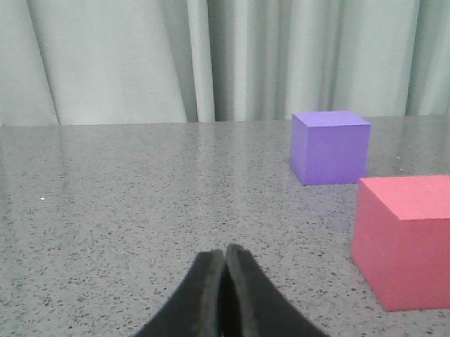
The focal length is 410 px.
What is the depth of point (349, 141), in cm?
38.9
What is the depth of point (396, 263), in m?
0.221
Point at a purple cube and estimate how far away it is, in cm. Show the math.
Pixel: (328, 140)
Edge pixels: (291, 147), (367, 147)
Apparent size = 367 − 291 = 76 px
Actual size ≈ 7.8 cm
Depth = focal length × actual size / apparent size = 410 × 7.8 / 76 = 42.1 cm
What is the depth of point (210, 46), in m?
0.621
